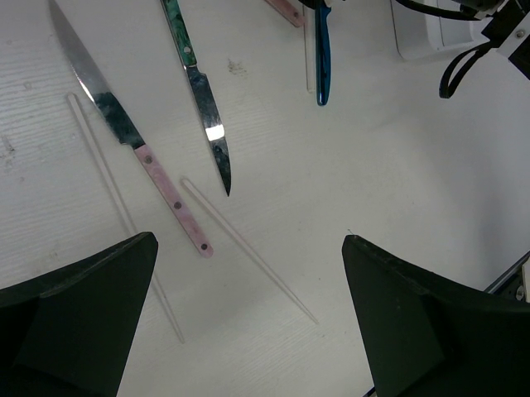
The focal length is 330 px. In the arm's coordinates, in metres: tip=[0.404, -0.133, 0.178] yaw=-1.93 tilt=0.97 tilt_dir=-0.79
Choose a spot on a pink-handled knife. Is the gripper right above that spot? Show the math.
Pink-handled knife: pixel (137, 149)
Where the gripper would land: (164, 216)
Error right in the image: about -0.023 m
Error up in the image: about 0.056 m
Image right, in the arm's axes = (cos(yaw), sin(yaw)) = (cos(-1.93), sin(-1.93)) = (-0.352, -0.936)
Image up, in the arm's axes = (-sin(yaw), cos(yaw)) = (0.936, -0.352)
Move = error right * image right + error up * image up = -0.023 * (-0.352, -0.936) + 0.056 * (0.936, -0.352) = (0.061, 0.002) m
New position = tip + move = (0.404, -0.133) + (0.061, 0.002) = (0.465, -0.131) m
Distance to move = sqrt(0.061^2 + 0.002^2) = 0.061 m
Lined up (within 0.02 m)? 0.061 >= 0.02, so no
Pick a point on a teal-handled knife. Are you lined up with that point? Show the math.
Teal-handled knife: pixel (199, 87)
Where the gripper would land: (164, 216)
Error right in the image: about 0.030 m
Error up in the image: about 0.115 m
Image right, in the arm's axes = (cos(yaw), sin(yaw)) = (cos(-1.93), sin(-1.93)) = (-0.352, -0.936)
Image up, in the arm's axes = (-sin(yaw), cos(yaw)) = (0.936, -0.352)
Move = error right * image right + error up * image up = 0.030 * (-0.352, -0.936) + 0.115 * (0.936, -0.352) = (0.097, -0.069) m
New position = tip + move = (0.404, -0.133) + (0.097, -0.069) = (0.501, -0.202) m
Distance to move = sqrt(0.097^2 + (-0.069)^2) = 0.119 m
Lined up (within 0.02 m)? 0.119 >= 0.02, so no
